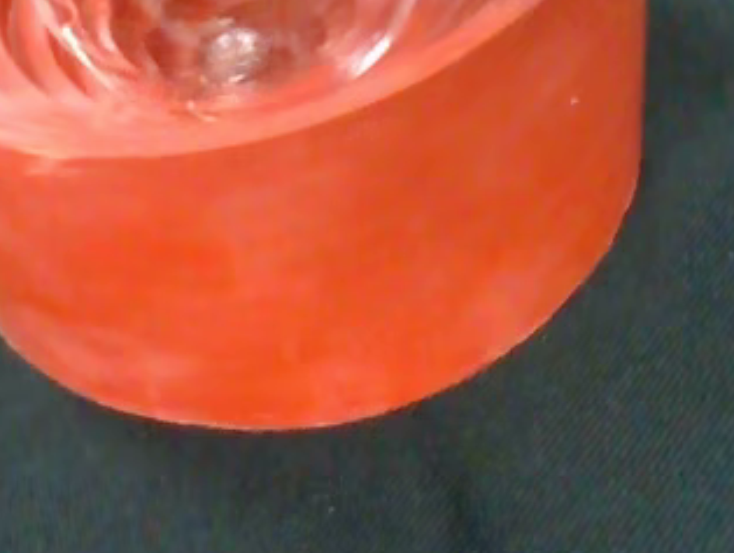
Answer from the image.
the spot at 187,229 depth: 5 inches
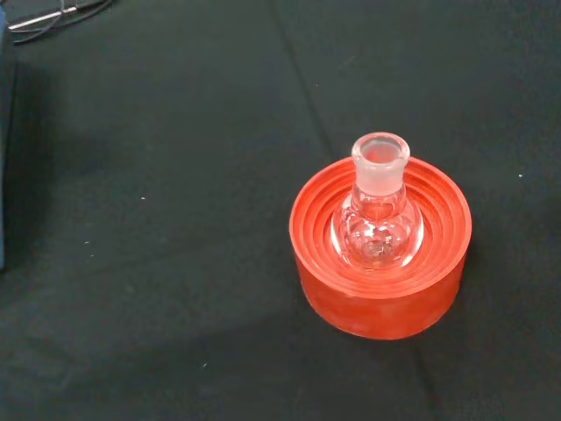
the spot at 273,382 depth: 11 inches
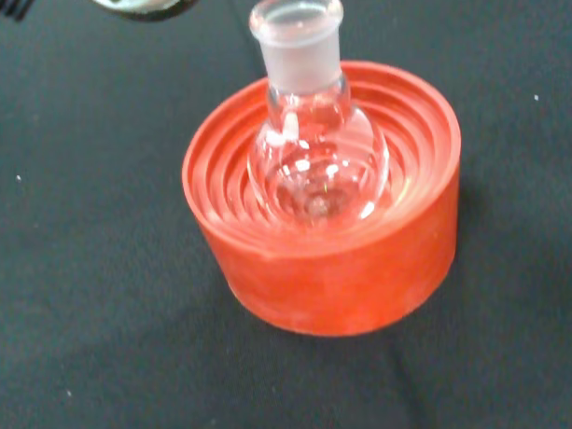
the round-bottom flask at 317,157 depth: 7 inches
